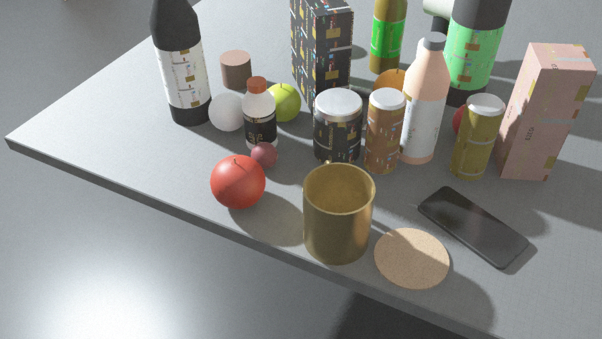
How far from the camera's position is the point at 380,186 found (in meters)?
0.749

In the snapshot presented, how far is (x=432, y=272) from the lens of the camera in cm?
63.0

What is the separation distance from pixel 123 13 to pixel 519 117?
7.926 ft

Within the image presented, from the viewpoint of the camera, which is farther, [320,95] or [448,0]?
[448,0]

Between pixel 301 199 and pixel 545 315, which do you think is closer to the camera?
pixel 545 315

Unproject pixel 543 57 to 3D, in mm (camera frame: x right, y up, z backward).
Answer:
(319, 147, -639)

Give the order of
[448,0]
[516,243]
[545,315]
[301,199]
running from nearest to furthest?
[545,315]
[516,243]
[301,199]
[448,0]

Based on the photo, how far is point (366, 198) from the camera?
2.118 ft

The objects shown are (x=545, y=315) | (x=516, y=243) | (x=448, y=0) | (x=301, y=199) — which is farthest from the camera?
(x=448, y=0)

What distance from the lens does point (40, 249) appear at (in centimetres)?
147.5

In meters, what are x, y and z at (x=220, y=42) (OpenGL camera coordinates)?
(-0.180, 0.282, -1.077)

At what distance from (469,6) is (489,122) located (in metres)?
0.215

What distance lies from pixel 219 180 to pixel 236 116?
0.561 feet

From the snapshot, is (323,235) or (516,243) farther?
(516,243)

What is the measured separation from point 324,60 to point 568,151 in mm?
430

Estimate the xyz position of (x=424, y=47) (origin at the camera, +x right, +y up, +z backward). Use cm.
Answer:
(17.0, 16.7, -66.6)

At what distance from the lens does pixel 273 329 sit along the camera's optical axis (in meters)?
1.275

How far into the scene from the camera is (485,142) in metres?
0.695

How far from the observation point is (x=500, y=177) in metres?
0.755

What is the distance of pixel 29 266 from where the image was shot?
1430 millimetres

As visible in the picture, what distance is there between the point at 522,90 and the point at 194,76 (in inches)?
19.78

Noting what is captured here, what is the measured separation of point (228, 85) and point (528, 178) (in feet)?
1.819

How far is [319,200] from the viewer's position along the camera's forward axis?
0.678 meters
